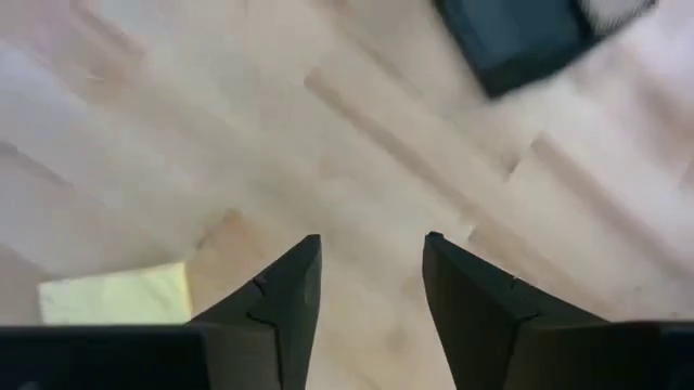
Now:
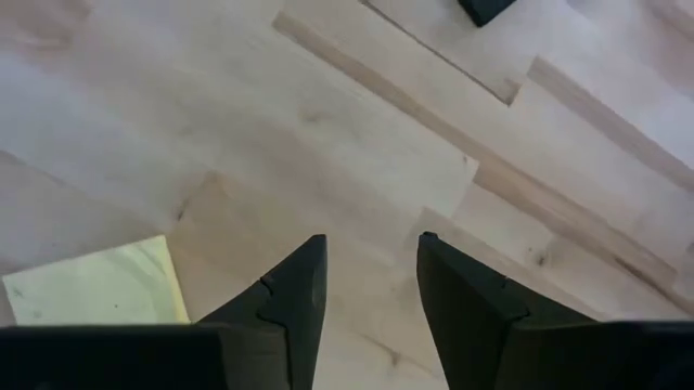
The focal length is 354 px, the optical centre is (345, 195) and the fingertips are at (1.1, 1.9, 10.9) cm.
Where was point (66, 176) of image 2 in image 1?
[104, 200]
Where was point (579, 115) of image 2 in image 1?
[573, 190]
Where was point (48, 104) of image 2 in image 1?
[97, 136]
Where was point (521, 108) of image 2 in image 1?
[519, 179]
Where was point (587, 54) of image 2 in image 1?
[586, 135]
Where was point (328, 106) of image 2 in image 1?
[346, 164]
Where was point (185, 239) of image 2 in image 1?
[203, 267]
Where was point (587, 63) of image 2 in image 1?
[586, 143]
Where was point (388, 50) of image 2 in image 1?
[405, 115]
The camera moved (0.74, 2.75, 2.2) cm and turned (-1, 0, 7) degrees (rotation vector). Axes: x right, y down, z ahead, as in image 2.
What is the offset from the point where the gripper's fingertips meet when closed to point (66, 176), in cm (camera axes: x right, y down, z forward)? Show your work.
Match in image 1: (104, 200)
Lens distortion: small
Corrected for the turn = (104, 200) rotated by (1, 0, -7) degrees = (106, 223)
Disparity in y = 223 - 176 = 47 px
Pixels from centre = 223 - 195 = 28 px
Depth = (focal length × move down - pixels from centre × move ahead) / disparity = (354 × 2.75 - 28 × 2.2) / 47 = (973.5 - 61.6) / 47 = 911.9 / 47 = 19.4 cm
Right of the camera ≈ -15.5 cm
Down from the camera ≈ -1.1 cm
From the fingertips = (right, down, depth) - fingertips = (-15.5, -1.1, 19.4) - (1.1, 1.9, 10.9) = (-16.6, -3.0, 8.5) cm
Between the fingers? no
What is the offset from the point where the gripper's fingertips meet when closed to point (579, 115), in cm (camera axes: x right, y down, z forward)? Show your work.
Match in image 1: (573, 190)
Lens distortion: small
Corrected for the turn = (573, 190) rotated by (1, 0, -7) degrees = (571, 156)
Disparity in y = 156 - 115 = 41 px
Pixels from centre = 156 - 195 = -39 px
Depth = (focal length × move down - pixels from centre × move ahead) / disparity = (354 × 2.75 - (-39) × 2.2) / 41 = (973.5 - (-85.8)) / 41 = 1059.3 / 41 = 25.8 cm
Right of the camera ≈ 17.3 cm
Down from the camera ≈ -5.9 cm
From the fingertips = (right, down, depth) - fingertips = (17.3, -5.9, 25.8) - (1.1, 1.9, 10.9) = (16.2, -7.8, 14.9) cm
Between the fingers? no
